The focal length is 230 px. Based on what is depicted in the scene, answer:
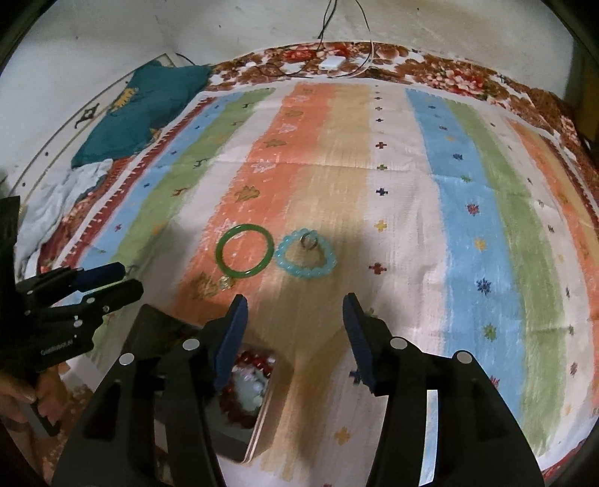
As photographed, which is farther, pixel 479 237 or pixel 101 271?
pixel 479 237

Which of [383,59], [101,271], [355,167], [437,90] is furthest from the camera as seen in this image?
[383,59]

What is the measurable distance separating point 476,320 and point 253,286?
0.249 meters

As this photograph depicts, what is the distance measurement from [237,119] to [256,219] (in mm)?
350

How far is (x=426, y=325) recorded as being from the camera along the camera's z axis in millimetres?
189

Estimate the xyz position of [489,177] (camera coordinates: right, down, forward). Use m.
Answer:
(0.328, -0.117, 0.282)

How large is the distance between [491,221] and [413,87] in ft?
1.666

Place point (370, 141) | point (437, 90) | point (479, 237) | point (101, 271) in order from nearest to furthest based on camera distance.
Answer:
point (101, 271)
point (479, 237)
point (370, 141)
point (437, 90)

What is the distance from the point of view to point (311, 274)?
0.246 meters

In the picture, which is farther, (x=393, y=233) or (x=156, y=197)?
(x=156, y=197)

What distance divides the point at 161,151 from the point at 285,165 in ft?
1.249

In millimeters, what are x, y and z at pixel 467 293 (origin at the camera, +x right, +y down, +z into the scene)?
(186, 52, 200)

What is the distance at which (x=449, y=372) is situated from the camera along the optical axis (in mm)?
60

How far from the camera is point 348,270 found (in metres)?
0.243

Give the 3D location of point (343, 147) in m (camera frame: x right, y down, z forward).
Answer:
(0.077, -0.169, 0.367)

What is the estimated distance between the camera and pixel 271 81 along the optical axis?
0.635 metres

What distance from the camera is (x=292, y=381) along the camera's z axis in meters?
0.185

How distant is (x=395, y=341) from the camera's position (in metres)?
0.077

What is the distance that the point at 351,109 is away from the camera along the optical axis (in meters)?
0.445

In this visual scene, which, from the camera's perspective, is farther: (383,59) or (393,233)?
(383,59)

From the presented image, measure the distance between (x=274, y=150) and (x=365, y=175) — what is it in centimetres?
17.3

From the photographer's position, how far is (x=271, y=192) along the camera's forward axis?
1.068 ft

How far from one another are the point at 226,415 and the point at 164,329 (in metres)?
0.100
